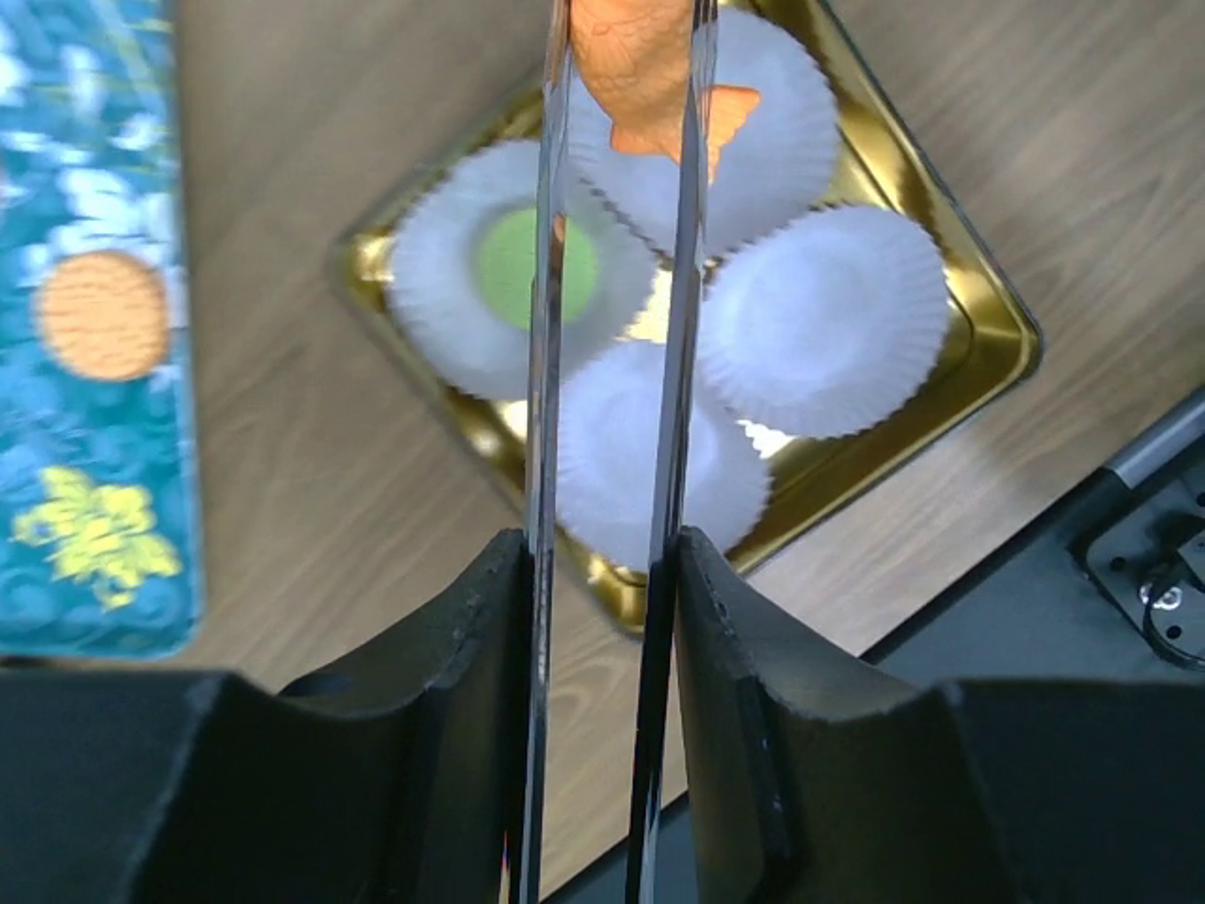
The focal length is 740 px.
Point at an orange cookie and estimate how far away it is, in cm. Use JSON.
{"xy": [102, 302], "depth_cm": 26.8}
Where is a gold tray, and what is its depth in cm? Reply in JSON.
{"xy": [993, 339], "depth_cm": 25.5}
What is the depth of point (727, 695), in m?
0.07
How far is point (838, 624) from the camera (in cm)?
30.8
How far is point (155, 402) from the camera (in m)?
0.29
